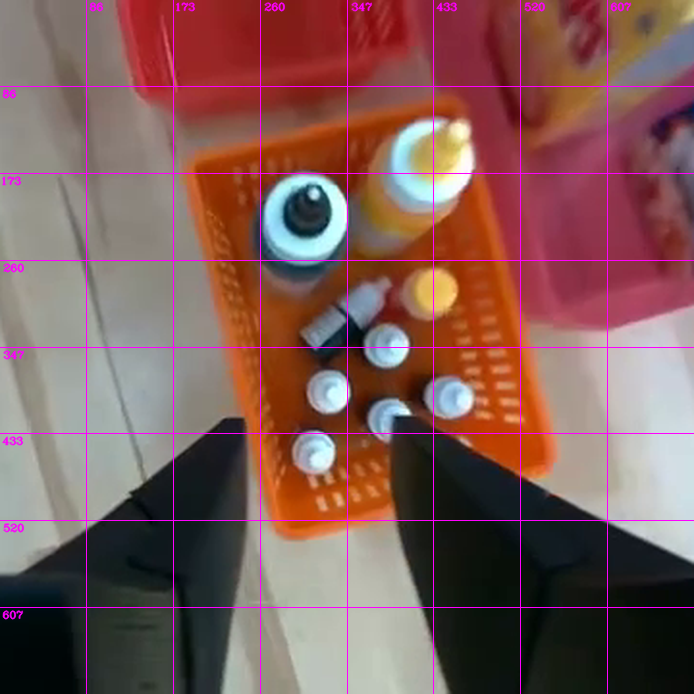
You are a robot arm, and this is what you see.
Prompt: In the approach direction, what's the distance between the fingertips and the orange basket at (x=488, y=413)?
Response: Close to 150 mm.

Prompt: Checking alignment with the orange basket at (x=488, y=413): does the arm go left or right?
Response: The orange basket at (x=488, y=413)? right.

